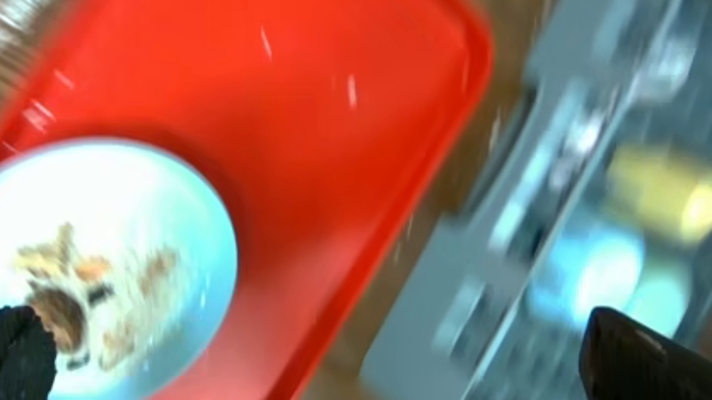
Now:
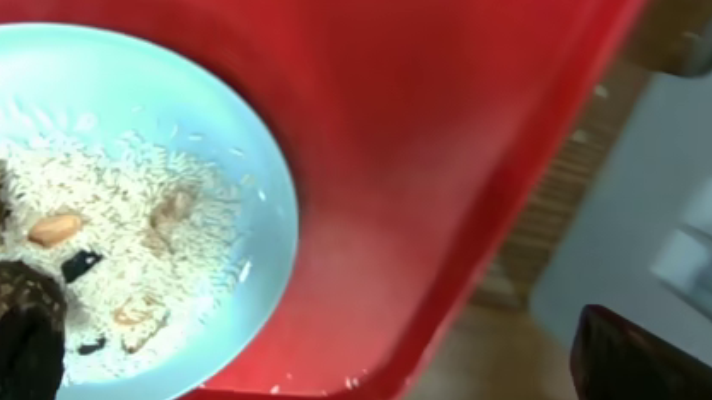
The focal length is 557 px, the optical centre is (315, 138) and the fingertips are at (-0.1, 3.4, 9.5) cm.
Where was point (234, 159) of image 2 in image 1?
[203, 241]
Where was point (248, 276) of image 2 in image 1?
[190, 326]
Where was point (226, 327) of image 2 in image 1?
[165, 363]
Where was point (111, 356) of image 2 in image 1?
[90, 371]
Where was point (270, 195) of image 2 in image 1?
[219, 268]
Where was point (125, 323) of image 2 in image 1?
[108, 346]
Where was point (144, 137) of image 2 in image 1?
[156, 220]
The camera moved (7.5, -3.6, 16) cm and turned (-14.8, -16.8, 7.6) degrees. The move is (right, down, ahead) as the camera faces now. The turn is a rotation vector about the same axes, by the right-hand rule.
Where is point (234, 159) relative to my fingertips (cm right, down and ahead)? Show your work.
In image 1: (203, 241)
Lens distortion: small
Without the rotation = (203, 241) rotated by (14.8, 16.8, -7.6) degrees = (374, 98)
Parallax in x = 374 - 234 = 140 px
Pixels from centre = 374 - 315 = 59 px
Depth = (focal length · move right - pixels from centre · move ahead) / parallax = (557 · 7.5 - 59 · 16) / 140 = (4177.5 - 944) / 140 = 3233.5 / 140 = 23.1 cm
Right of the camera = (x - centre x) · depth / focal length = (234 - 315) · 23.1 / 557 = -3.4 cm
Down from the camera = (y - centre y) · depth / focal length = (159 - 138) · 23.1 / 557 = 0.9 cm
From the fingertips = (right, down, depth) - fingertips = (-3.4, 0.9, 23.1) - (-0.1, 3.4, 9.5) = (-3.3, -2.5, 13.6) cm
Between the fingers? no
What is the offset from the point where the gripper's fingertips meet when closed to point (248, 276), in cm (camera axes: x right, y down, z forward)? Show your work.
In image 1: (190, 326)
Lens distortion: small
Without the rotation = (190, 326) rotated by (14.8, 16.8, -7.6) degrees = (373, 176)
Parallax in x = 373 - 248 = 125 px
Pixels from centre = 373 - 315 = 58 px
Depth = (focal length · move right - pixels from centre · move ahead) / parallax = (557 · 7.5 - 58 · 16) / 125 = (4177.5 - 928) / 125 = 3249.5 / 125 = 26.0 cm
Right of the camera = (x - centre x) · depth / focal length = (248 - 315) · 26.0 / 557 = -3.1 cm
Down from the camera = (y - centre y) · depth / focal length = (276 - 138) · 26.0 / 557 = 6.4 cm
From the fingertips = (right, down, depth) - fingertips = (-3.1, 6.4, 26.0) - (-0.1, 3.4, 9.5) = (-3.0, 3.0, 16.5) cm
Between the fingers? no
